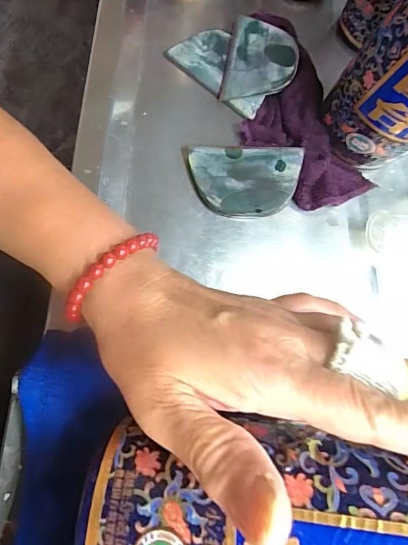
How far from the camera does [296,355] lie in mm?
180

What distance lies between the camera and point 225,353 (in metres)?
0.173

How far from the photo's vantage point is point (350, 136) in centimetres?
31.0

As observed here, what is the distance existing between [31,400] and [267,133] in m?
0.247

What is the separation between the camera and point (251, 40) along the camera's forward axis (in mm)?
327

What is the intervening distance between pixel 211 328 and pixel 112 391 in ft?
0.279

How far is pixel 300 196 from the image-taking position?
0.323 meters

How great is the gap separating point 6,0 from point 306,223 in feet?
3.563

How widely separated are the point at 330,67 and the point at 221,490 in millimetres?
373

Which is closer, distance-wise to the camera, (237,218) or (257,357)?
(257,357)

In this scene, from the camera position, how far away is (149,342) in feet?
0.579

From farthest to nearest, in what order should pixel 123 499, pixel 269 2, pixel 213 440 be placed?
pixel 269 2, pixel 123 499, pixel 213 440

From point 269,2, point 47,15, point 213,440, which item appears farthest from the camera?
point 47,15

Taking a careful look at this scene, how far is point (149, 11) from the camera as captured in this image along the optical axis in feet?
1.117

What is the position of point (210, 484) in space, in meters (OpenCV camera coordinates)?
(0.001, 0.065, 0.154)

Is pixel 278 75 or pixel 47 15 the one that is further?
pixel 47 15

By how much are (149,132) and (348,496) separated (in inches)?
10.16

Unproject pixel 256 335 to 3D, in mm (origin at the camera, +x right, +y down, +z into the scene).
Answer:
(20, 22, 180)

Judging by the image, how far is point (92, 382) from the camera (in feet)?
0.775

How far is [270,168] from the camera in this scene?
316 millimetres

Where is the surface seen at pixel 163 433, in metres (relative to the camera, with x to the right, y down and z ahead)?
(-0.016, 0.056, 0.168)

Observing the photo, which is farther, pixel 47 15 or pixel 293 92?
pixel 47 15

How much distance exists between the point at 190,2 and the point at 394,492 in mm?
397
